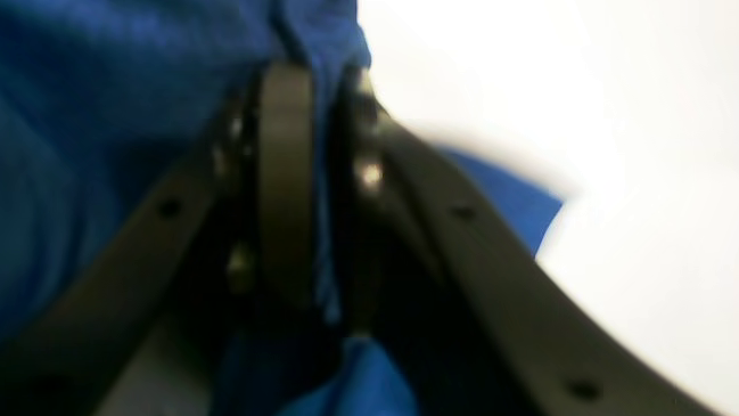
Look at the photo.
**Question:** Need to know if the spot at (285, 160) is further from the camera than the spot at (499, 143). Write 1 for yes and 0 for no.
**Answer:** 0

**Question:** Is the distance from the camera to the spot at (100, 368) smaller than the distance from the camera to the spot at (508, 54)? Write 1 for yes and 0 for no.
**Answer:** 1

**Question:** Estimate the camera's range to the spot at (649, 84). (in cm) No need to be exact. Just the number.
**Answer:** 21

